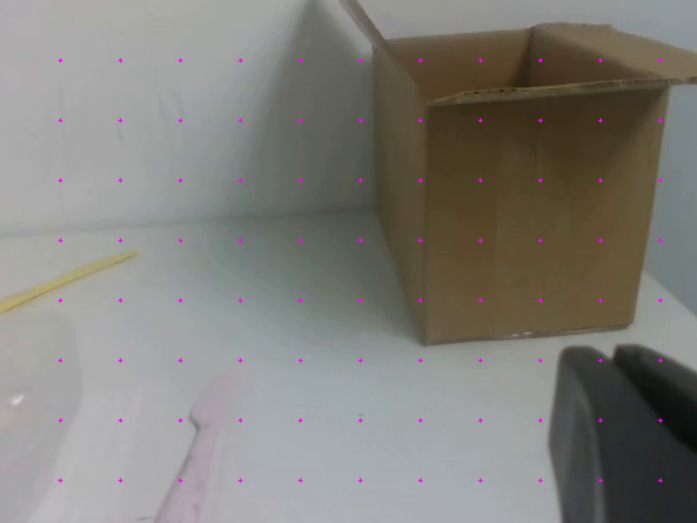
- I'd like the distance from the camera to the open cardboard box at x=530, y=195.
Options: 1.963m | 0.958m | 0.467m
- 0.467m
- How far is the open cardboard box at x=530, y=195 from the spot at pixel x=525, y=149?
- 0.032m.
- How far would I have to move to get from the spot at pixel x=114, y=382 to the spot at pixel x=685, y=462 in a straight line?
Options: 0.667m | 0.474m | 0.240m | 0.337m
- 0.474m
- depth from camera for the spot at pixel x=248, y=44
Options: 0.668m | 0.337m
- 0.668m
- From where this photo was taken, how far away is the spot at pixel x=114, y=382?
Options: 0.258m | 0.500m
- 0.500m
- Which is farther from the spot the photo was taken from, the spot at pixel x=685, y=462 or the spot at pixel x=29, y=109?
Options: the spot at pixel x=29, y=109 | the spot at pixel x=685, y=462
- the spot at pixel x=29, y=109
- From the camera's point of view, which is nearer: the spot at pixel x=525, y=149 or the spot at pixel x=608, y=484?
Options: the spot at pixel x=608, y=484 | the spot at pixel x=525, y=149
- the spot at pixel x=608, y=484
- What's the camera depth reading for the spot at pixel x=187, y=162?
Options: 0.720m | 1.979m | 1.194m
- 0.720m
